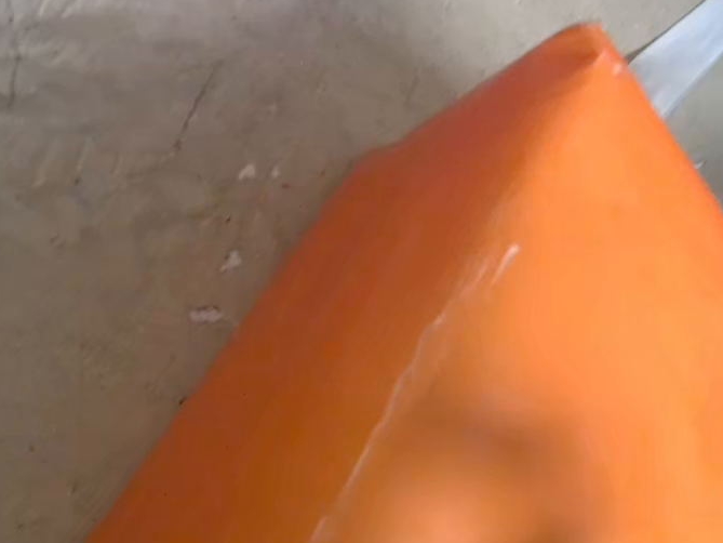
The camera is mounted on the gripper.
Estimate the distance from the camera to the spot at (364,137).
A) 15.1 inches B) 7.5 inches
B)
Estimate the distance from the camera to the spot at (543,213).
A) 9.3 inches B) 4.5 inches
B)
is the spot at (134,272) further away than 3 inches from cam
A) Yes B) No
A)
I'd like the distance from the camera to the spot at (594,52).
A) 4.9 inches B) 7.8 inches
A)
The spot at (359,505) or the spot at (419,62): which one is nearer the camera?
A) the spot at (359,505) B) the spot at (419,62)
A)
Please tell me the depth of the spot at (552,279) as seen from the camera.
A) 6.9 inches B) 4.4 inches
B)
